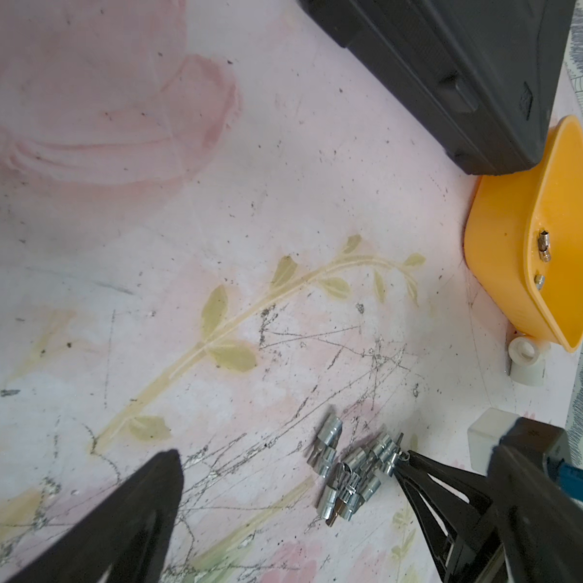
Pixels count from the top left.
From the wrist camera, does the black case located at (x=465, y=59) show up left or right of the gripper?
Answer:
The black case located at (x=465, y=59)? right.
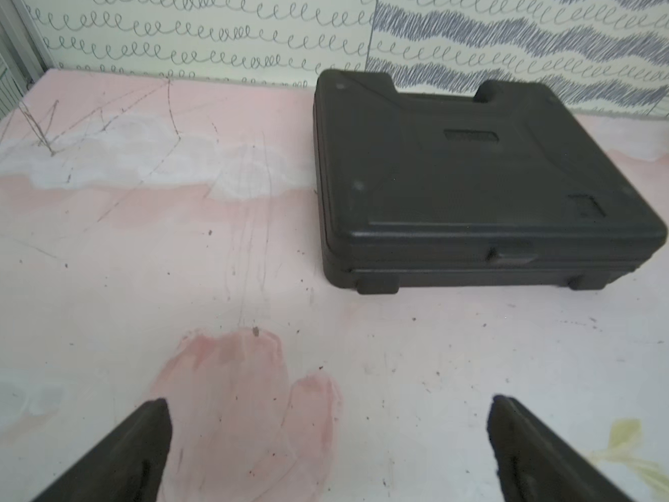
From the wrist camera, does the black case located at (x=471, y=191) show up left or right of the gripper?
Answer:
The black case located at (x=471, y=191)? right.
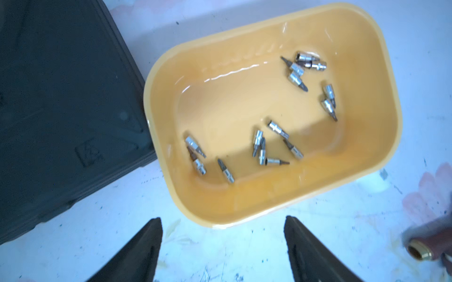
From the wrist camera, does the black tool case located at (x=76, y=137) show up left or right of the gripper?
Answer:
The black tool case located at (x=76, y=137)? left.
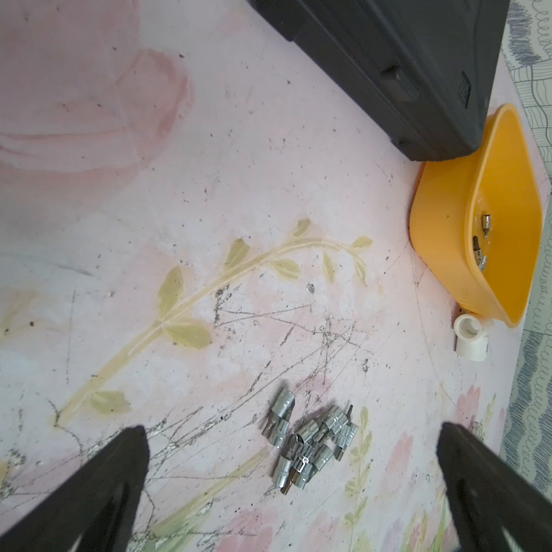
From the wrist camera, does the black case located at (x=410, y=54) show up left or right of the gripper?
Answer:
The black case located at (x=410, y=54)? right.
